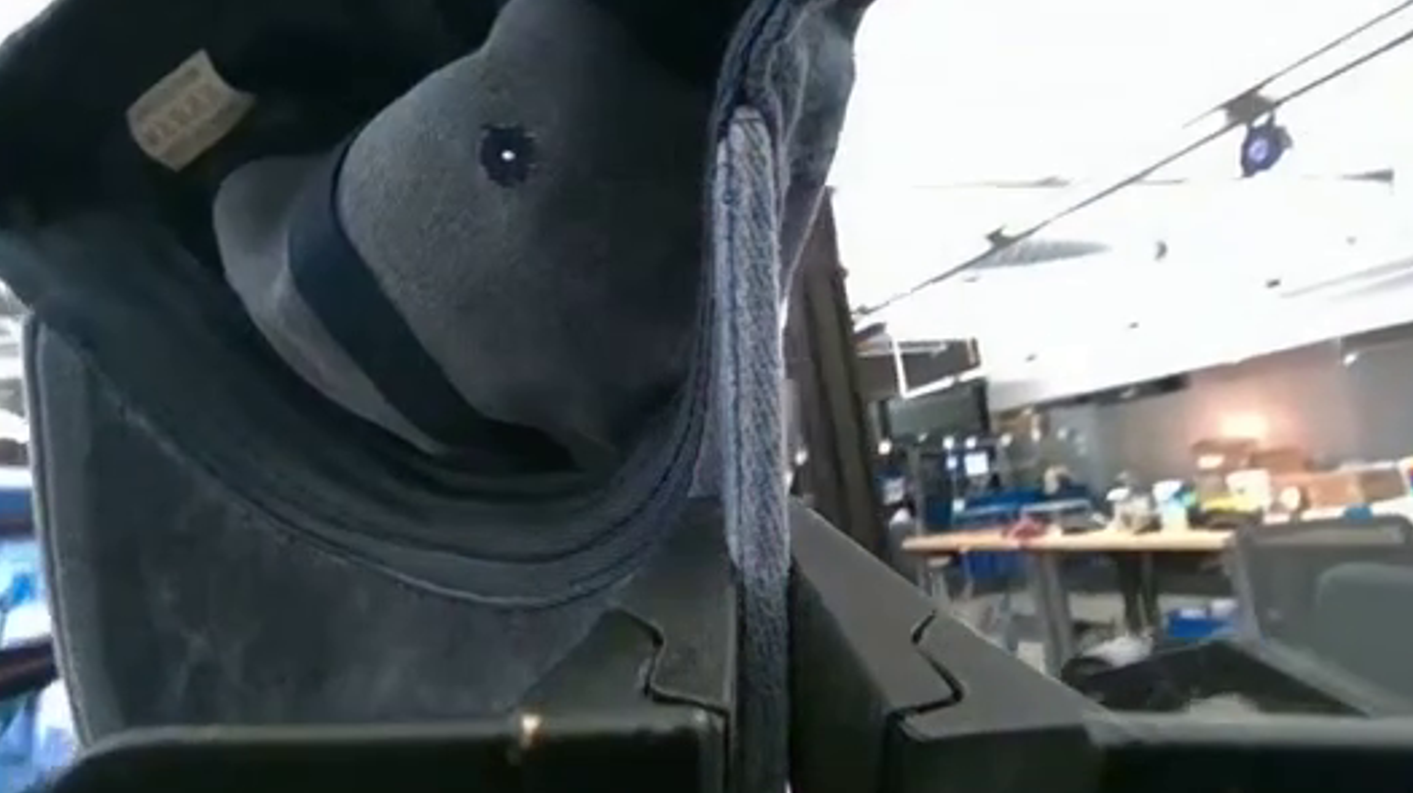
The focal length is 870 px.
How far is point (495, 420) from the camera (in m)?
0.16
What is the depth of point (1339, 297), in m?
4.37
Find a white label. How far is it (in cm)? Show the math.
Pixel: (189, 108)
Edges: (142, 149), (225, 80)
Size in pixels = √((225 − 142)² + (149 − 80)²) = 108 px
Physical size ≈ 2.2 cm
Depth = focal length × physical size / size in pixels = 870 × 2.2 / 108 = 17.7 cm
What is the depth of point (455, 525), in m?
0.16
